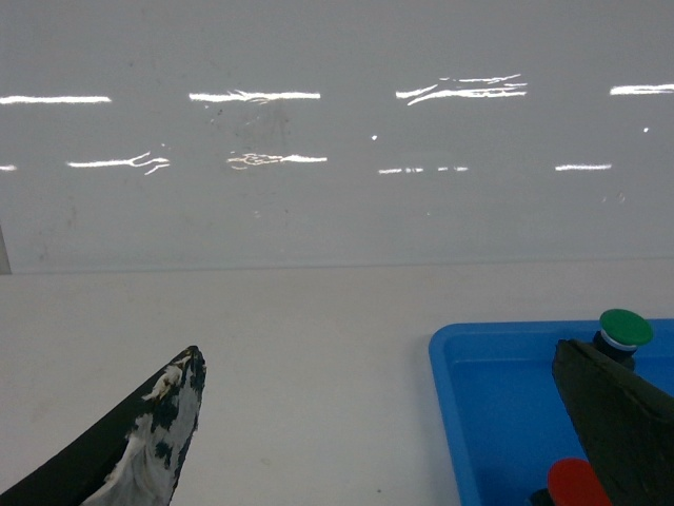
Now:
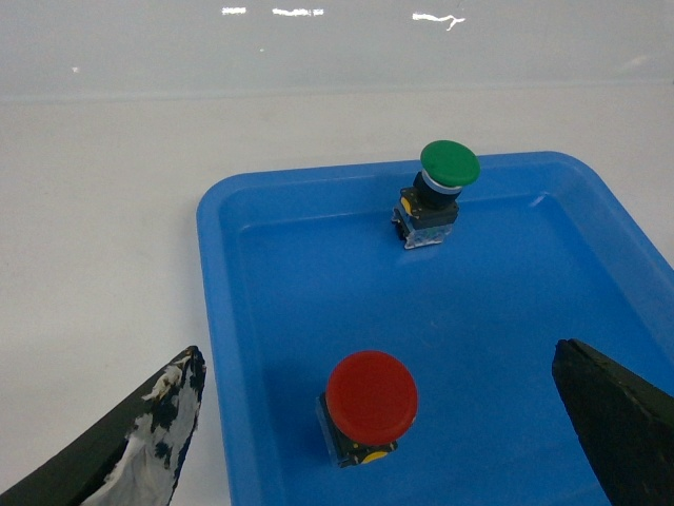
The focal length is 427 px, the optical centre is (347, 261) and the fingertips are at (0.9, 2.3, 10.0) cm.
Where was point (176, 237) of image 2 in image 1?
[408, 364]
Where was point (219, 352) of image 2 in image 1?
[455, 451]
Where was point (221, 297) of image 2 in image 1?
[451, 411]
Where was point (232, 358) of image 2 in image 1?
[464, 457]
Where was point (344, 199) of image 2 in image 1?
[532, 348]
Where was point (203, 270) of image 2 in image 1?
[437, 389]
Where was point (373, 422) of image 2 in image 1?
out of view
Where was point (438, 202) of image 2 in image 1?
[616, 357]
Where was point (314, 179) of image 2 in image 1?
[509, 331]
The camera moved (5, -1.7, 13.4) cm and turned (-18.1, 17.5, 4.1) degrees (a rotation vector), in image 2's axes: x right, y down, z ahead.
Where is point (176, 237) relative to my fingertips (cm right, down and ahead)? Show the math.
Same point in image 1: (408, 364)
Lens distortion: small
With the camera's turn undone = (408, 364) rotated by (18.1, -17.5, -4.1) degrees = (278, 226)
Disparity in x = 278 − 176 = 102 px
Pixels from centre = 278 − 347 = -69 px
Depth = (focal length × move right − pixels from centre × move ahead) / disparity = (427 × 5 − (-69) × 13.4) / 102 = (2135 − (-924.6)) / 102 = 3059.6 / 102 = 30.0 cm
Right of the camera = (x − centre x) × depth / focal length = (176 − 347) × 30.0 / 427 = -12.0 cm
Down from the camera = (y − centre y) × depth / focal length = (237 − 261) × 30.0 / 427 = -1.7 cm
From the fingertips = (right, down, depth) − fingertips = (-12.0, -1.7, 30.0) − (0.9, 2.3, 10.0) = (-12.9, -4.0, 20.0) cm
If I closed now, would that point be between the fingertips? no
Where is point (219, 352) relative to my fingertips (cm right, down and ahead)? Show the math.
Same point in image 1: (455, 451)
Lens distortion: small
With the camera's turn undone = (455, 451) rotated by (18.1, -17.5, -4.1) degrees = (326, 298)
Disparity in x = 326 − 219 = 107 px
Pixels from centre = 326 − 347 = -21 px
Depth = (focal length × move right − pixels from centre × move ahead) / disparity = (427 × 5 − (-21) × 13.4) / 107 = (2135 − (-281.4)) / 107 = 2416.4 / 107 = 22.6 cm
Right of the camera = (x − centre x) × depth / focal length = (219 − 347) × 22.6 / 427 = -6.8 cm
Down from the camera = (y − centre y) × depth / focal length = (352 − 261) × 22.6 / 427 = 4.8 cm
From the fingertips = (right, down, depth) − fingertips = (-6.8, 4.8, 22.6) − (0.9, 2.3, 10.0) = (-7.7, 2.5, 12.6) cm
If I closed now, would that point be between the fingertips? no
